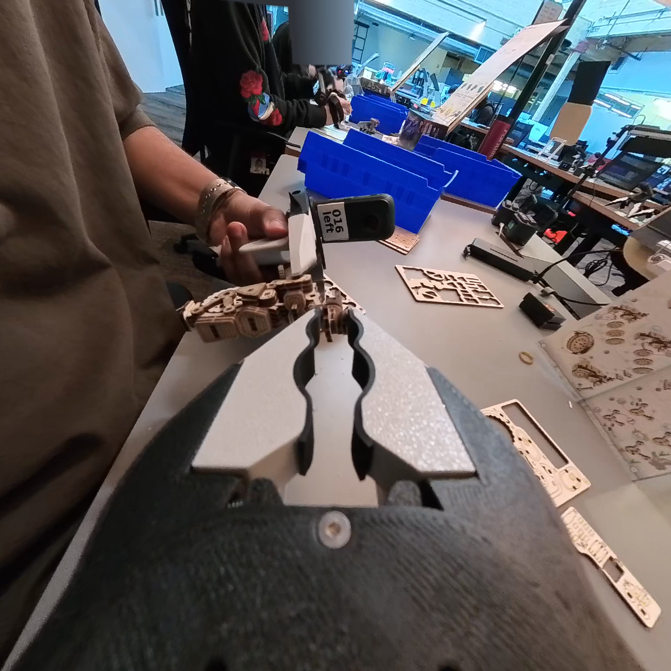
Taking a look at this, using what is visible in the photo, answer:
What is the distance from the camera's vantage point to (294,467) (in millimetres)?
72

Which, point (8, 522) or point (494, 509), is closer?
point (494, 509)

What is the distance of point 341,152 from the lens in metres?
0.528

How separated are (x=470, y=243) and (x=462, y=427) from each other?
2.181 ft

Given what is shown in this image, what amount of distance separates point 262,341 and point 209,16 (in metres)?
0.984

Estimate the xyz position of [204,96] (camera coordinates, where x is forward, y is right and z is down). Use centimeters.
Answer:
(87.0, -40.3, -73.8)

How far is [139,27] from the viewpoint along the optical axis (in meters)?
3.062

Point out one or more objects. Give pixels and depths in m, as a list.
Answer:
- big wooden model [247,312]: 0.163 m
- grey table [417,344]: 0.333 m

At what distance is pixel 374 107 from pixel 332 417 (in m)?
1.648

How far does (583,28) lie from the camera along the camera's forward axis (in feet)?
15.588

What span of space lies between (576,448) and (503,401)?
7.7 cm

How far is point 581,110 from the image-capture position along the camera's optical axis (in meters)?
2.044

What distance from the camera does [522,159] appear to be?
2.535m

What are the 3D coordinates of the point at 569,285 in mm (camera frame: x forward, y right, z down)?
(603, 500, -108)

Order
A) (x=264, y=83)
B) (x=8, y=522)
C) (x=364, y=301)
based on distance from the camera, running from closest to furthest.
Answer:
(x=8, y=522), (x=364, y=301), (x=264, y=83)

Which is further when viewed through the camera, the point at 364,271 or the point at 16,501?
the point at 364,271

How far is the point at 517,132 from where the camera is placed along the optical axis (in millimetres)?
4207

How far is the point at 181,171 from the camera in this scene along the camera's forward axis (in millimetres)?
312
